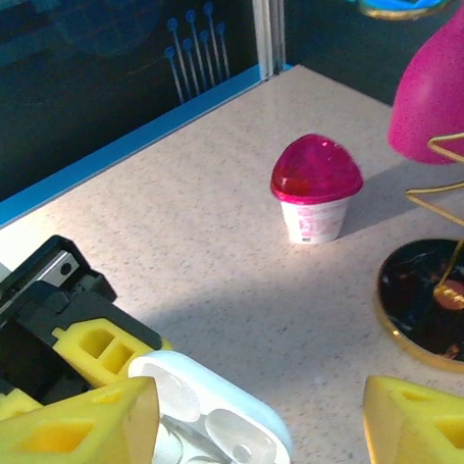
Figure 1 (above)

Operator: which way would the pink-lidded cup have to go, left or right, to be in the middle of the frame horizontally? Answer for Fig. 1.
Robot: Left.
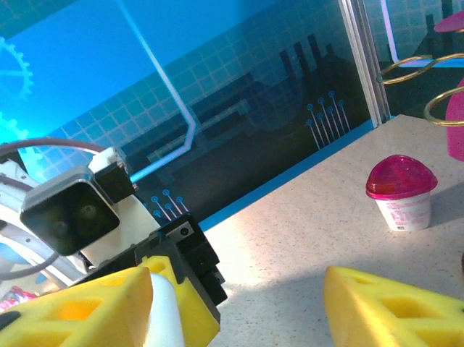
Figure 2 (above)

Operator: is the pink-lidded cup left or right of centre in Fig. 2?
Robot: Right.
